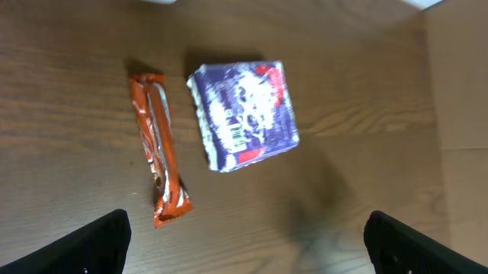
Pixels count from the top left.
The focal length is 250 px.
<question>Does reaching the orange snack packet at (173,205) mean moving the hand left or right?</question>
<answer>left</answer>
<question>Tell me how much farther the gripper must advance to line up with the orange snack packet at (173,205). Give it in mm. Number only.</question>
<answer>141</answer>
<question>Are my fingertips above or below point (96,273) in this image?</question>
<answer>above</answer>
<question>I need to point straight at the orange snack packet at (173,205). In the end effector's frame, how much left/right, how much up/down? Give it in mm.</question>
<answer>79 left, then 115 down</answer>
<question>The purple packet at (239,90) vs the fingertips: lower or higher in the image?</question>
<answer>higher</answer>
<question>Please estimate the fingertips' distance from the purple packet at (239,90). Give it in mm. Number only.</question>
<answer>222</answer>
